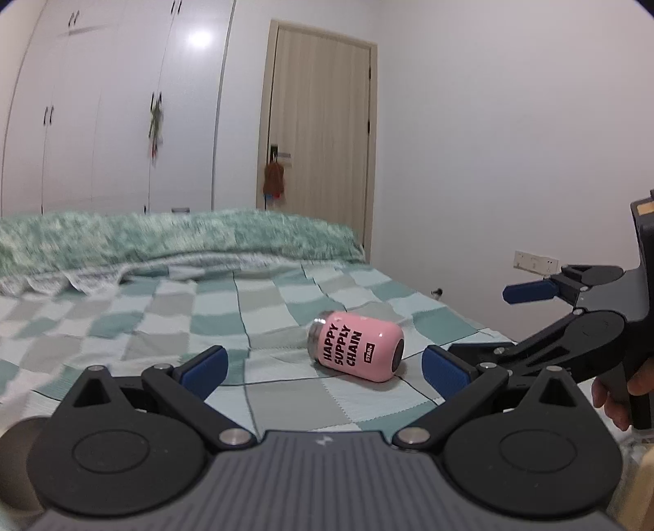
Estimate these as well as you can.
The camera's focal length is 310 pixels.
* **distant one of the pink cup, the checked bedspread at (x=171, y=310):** the checked bedspread
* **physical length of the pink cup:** 124 mm
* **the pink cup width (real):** 77 mm
